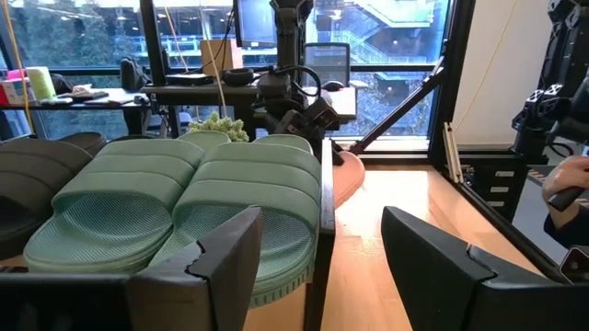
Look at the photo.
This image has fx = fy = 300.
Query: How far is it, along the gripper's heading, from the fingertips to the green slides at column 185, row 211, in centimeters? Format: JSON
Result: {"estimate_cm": 8.6}
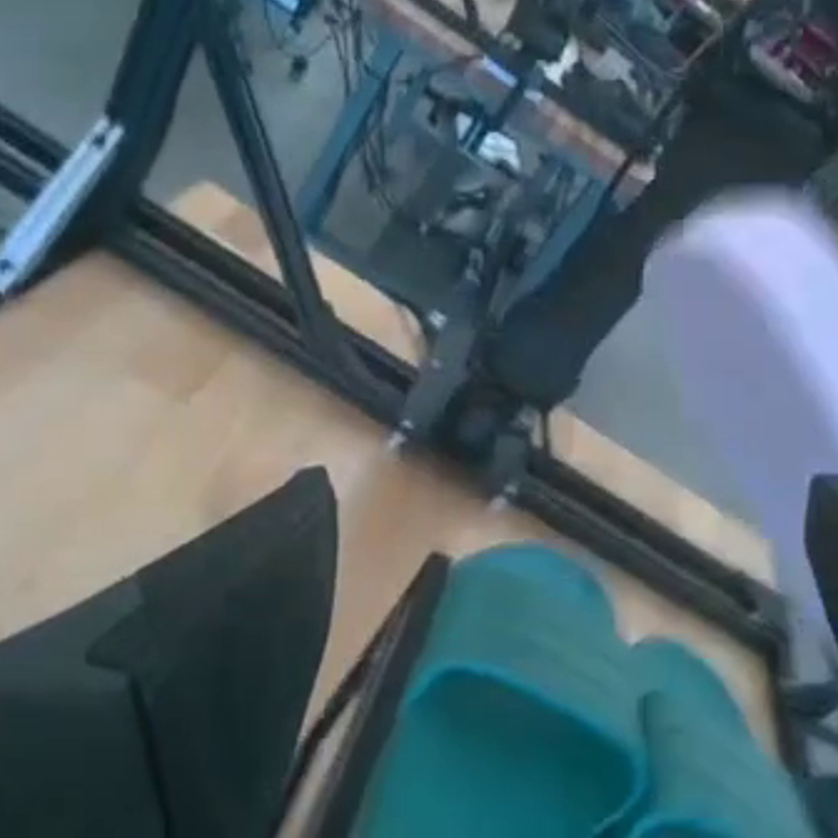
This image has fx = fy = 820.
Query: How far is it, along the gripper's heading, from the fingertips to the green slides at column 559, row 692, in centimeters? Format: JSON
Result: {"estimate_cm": 15.2}
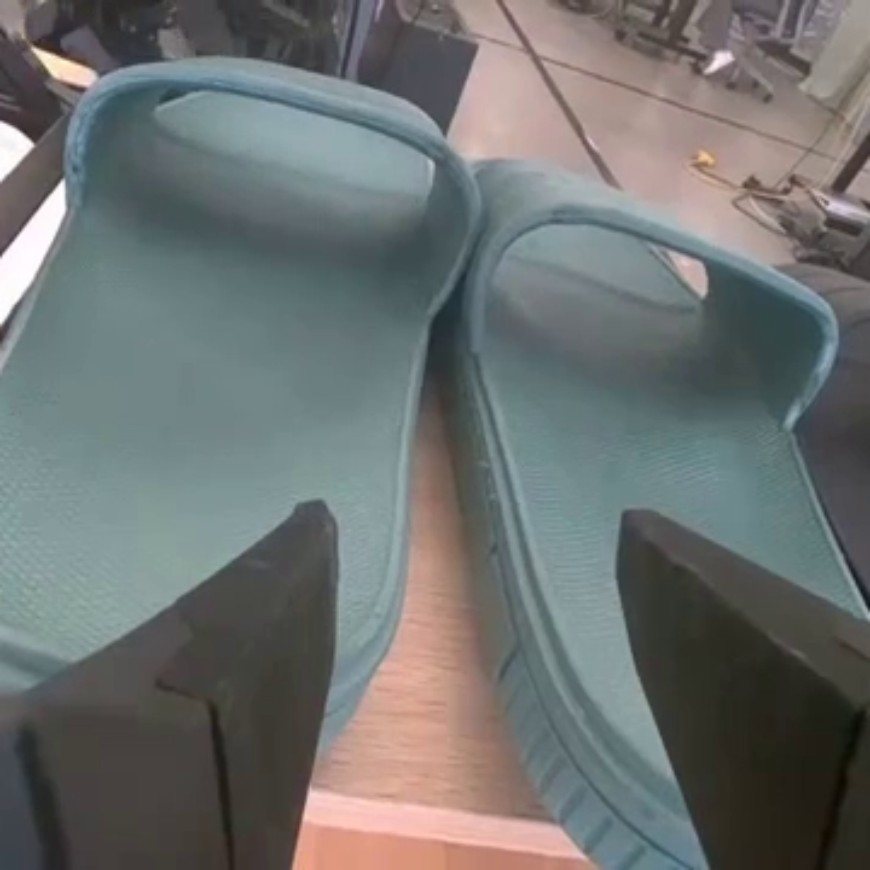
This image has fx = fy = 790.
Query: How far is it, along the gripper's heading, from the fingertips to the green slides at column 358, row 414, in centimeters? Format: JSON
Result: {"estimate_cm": 7.2}
